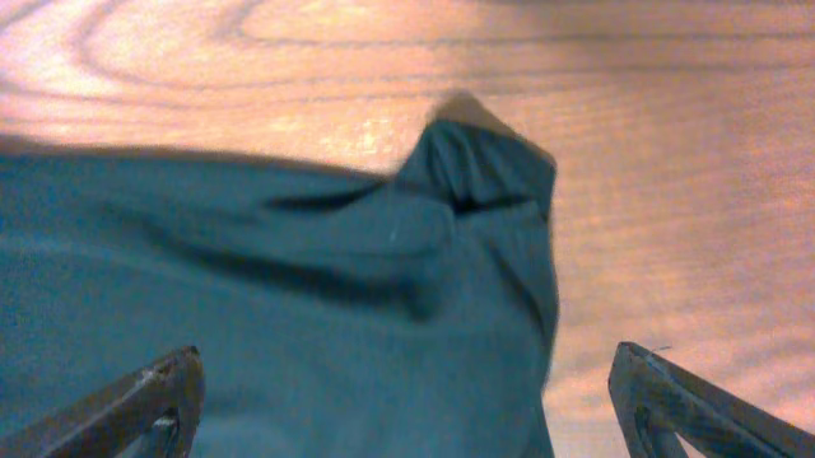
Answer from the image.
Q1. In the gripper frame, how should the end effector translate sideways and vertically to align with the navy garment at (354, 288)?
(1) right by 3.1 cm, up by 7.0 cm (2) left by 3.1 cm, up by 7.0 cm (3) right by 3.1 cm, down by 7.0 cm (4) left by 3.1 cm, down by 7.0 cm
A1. (4)

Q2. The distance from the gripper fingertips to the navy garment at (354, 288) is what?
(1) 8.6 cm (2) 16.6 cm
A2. (2)

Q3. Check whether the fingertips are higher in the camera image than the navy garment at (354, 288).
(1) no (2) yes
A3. (1)

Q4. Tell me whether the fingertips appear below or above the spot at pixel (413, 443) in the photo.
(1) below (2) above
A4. (2)

